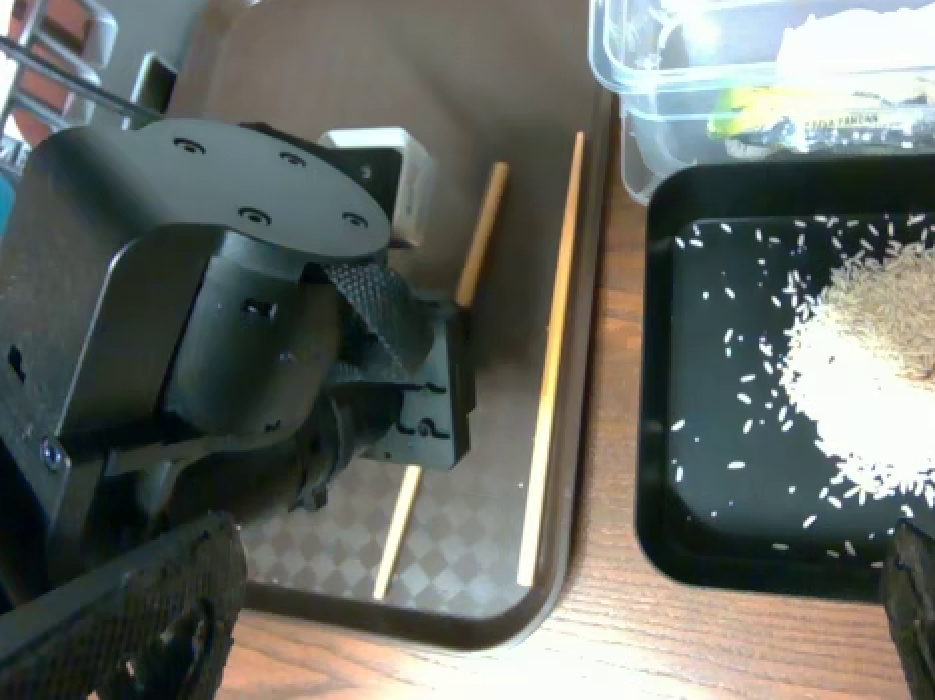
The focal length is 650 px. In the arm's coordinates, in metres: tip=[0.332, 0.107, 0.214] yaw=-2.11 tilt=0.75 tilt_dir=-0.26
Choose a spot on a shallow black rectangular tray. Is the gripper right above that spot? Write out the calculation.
Shallow black rectangular tray: at (713, 517)
Going straight down, the gripper lands at: (673, 546)
Offset right in the image ≈ 0.019 m
Offset up in the image ≈ 0.014 m
Image right, in the arm's axes = (cos(yaw), sin(yaw)) = (cos(-2.11), sin(-2.11)) = (-0.513, -0.858)
Image up, in the arm's axes = (-sin(yaw), cos(yaw)) = (0.858, -0.513)
Move = offset right × image right + offset up × image up = 0.019 × (-0.513, -0.858) + 0.014 × (0.858, -0.513) = (0.002, -0.023) m
Target = tip + move = (0.332, 0.107) + (0.002, -0.023) = (0.334, 0.084) m
Length of the move = √(0.002² + (-0.023)²) = 0.023 m
Lined up (within 0.02 m)? 0.023 ≥ 0.02, so no
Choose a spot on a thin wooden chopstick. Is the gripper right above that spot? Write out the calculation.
Thin wooden chopstick: at (535, 493)
Going straight down, the gripper lands at: (673, 546)
Offset right in the image ≈ -0.065 m
Offset up in the image ≈ 0.024 m
Image right, in the arm's axes = (cos(yaw), sin(yaw)) = (cos(-2.11), sin(-2.11)) = (-0.513, -0.858)
Image up, in the arm's axes = (-sin(yaw), cos(yaw)) = (0.858, -0.513)
Move = offset right × image right + offset up × image up = -0.065 × (-0.513, -0.858) + 0.024 × (0.858, -0.513) = (0.054, 0.043) m
Target = tip + move = (0.332, 0.107) + (0.054, 0.043) = (0.386, 0.150) m
Length of the move = √(0.054² + 0.043²) = 0.069 m
Lined up (within 0.02 m)? 0.069 ≥ 0.02, so no
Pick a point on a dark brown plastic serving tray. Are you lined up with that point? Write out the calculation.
Dark brown plastic serving tray: at (443, 59)
Going straight down, the gripper lands at: (673, 546)
Offset right in the image ≈ -0.128 m
Offset up in the image ≈ 0.286 m
Image right, in the arm's axes = (cos(yaw), sin(yaw)) = (cos(-2.11), sin(-2.11)) = (-0.513, -0.858)
Image up, in the arm's axes = (-sin(yaw), cos(yaw)) = (0.858, -0.513)
Move = offset right × image right + offset up × image up = -0.128 × (-0.513, -0.858) + 0.286 × (0.858, -0.513) = (0.311, -0.037) m
Target = tip + move = (0.332, 0.107) + (0.311, -0.037) = (0.643, 0.070) m
Length of the move = √(0.311² + (-0.037)²) = 0.313 m
Lined up (within 0.02 m)? 0.313 ≥ 0.02, so no
